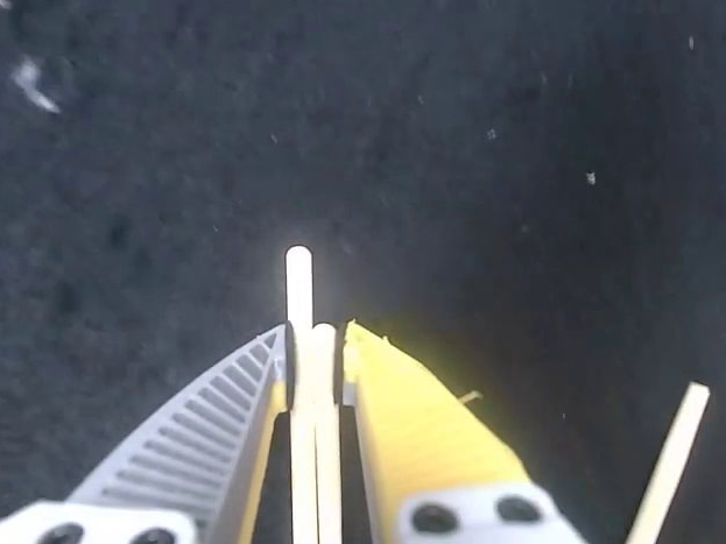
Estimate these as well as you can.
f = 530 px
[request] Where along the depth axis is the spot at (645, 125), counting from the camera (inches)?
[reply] Somewhere near 5.0 in.
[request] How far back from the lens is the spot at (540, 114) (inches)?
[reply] Its depth is about 4.9 in.
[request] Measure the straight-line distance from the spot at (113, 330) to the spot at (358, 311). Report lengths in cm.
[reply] roughly 5.4 cm
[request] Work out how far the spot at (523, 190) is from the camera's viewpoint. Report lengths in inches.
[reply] 4.9 in or so.
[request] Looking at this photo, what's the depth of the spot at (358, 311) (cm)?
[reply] I'd say 12.2 cm.
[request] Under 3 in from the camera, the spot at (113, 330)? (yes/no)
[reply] no
